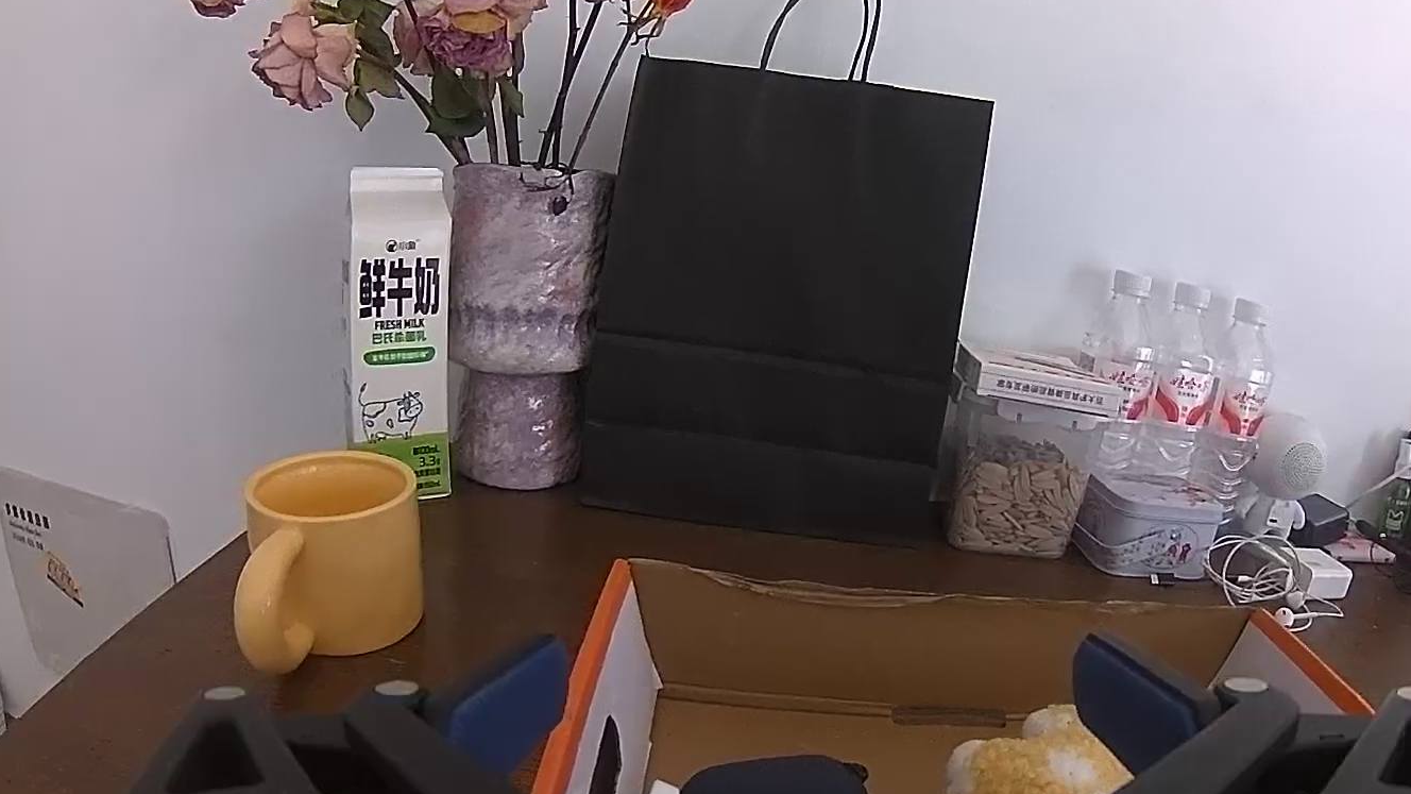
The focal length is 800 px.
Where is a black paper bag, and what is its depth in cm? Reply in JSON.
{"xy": [794, 221], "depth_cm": 52.0}
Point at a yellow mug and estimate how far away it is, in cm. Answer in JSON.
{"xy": [334, 580], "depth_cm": 31.4}
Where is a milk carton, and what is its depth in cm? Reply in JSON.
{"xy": [398, 216], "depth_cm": 45.3}
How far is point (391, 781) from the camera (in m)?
0.07
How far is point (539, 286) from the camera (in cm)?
51.2
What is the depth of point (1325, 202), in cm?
62.2
